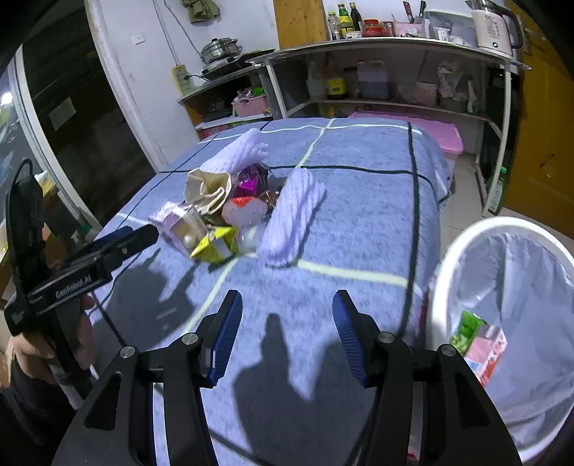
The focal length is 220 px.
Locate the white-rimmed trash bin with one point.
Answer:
(502, 287)

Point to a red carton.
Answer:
(486, 351)

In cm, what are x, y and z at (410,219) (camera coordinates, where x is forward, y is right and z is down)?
(18.3, 11.7, -2.0)

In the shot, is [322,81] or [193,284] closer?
[193,284]

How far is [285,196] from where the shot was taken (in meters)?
0.21

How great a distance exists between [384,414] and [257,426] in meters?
0.11

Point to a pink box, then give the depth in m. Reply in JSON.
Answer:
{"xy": [446, 137], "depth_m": 0.626}

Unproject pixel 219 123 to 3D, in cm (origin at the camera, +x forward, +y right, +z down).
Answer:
(119.1, -41.1, -73.0)

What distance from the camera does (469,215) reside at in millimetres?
748

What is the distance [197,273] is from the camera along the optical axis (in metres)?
0.21

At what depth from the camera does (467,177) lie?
2.937ft

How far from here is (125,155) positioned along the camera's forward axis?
2.27 meters

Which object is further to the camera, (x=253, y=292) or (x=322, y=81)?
(x=322, y=81)

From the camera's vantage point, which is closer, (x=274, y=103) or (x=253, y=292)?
(x=253, y=292)

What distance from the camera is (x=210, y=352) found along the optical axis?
0.227 ft

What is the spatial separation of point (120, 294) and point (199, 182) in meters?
0.18

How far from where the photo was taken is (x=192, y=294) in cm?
19.8

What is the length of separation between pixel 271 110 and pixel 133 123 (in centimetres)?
90.5

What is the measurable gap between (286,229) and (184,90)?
4.955ft

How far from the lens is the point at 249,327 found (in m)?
0.16
